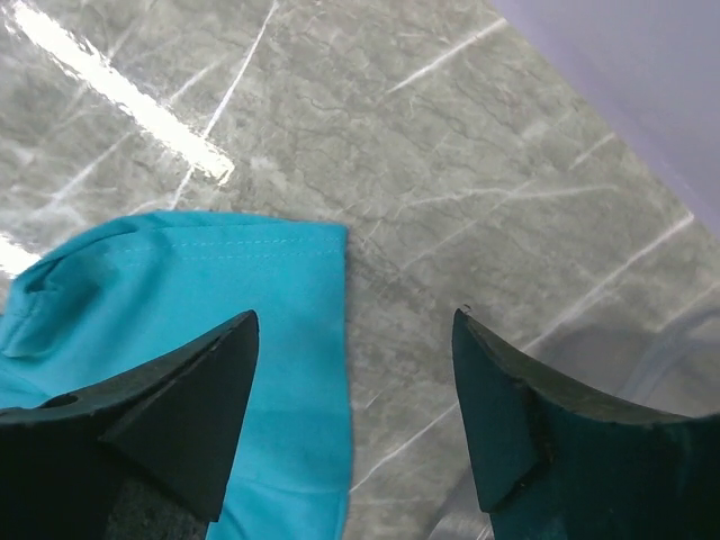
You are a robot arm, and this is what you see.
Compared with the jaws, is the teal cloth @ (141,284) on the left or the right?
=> That's left.
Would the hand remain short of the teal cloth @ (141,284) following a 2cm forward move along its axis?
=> yes
